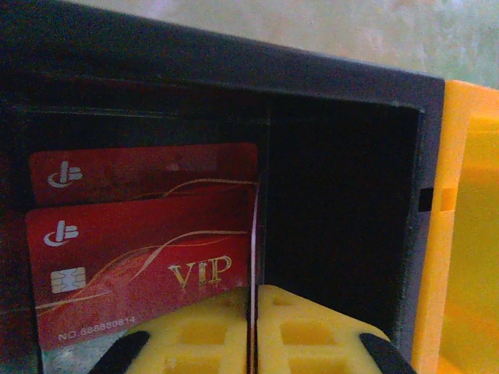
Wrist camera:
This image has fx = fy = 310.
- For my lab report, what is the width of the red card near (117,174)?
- 20 millimeters.
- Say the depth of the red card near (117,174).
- 115 millimeters.
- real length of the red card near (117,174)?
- 86 millimeters.
